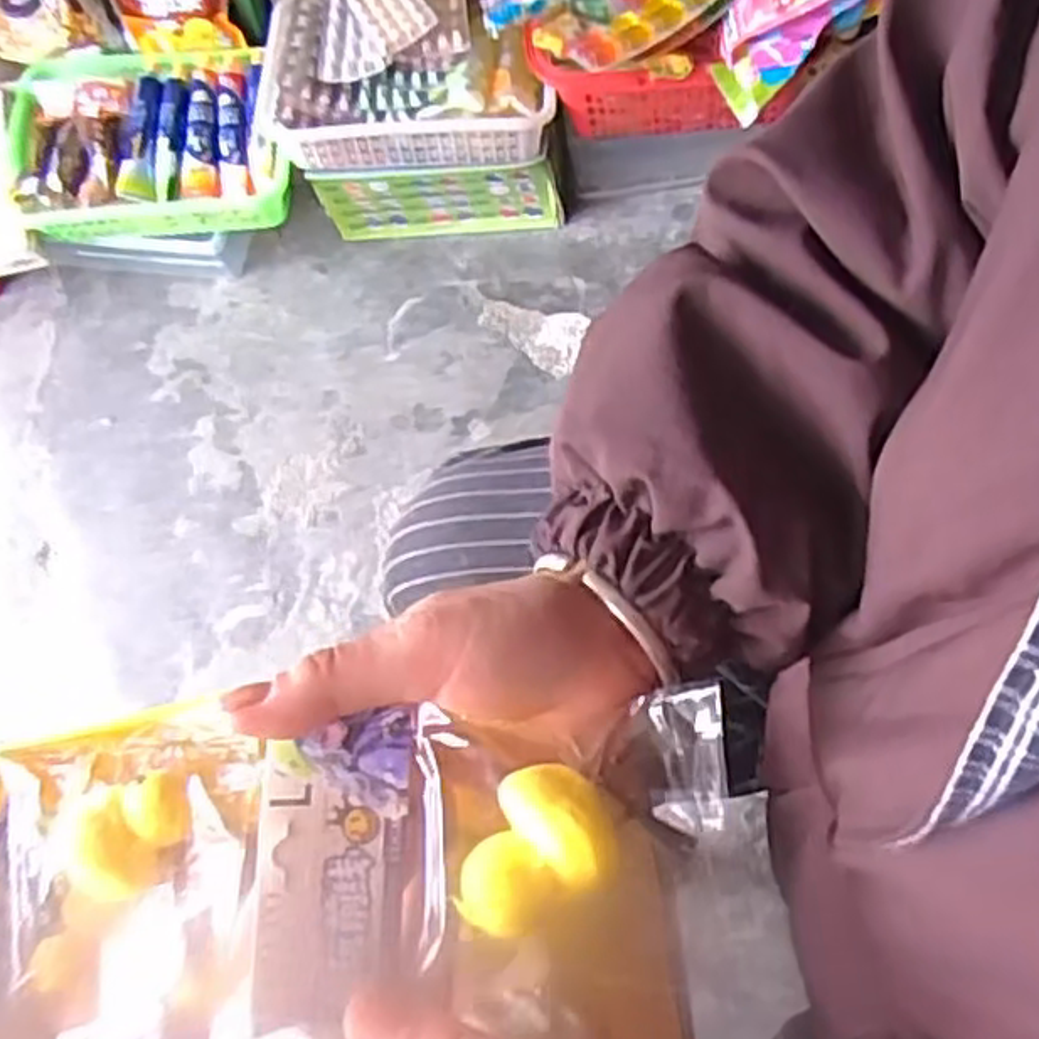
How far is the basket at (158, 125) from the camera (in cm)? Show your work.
Edge pixels: (12, 175), (293, 166)
Physical size ≈ 28.2 cm
Size in the image = √((293 - 12)² + (175 - 166)²) = 281 px
Focal length ≈ 1020 px
Depth = focal length · physical size / size in the image = 1020 · 28.2 / 281 = 102.4 cm
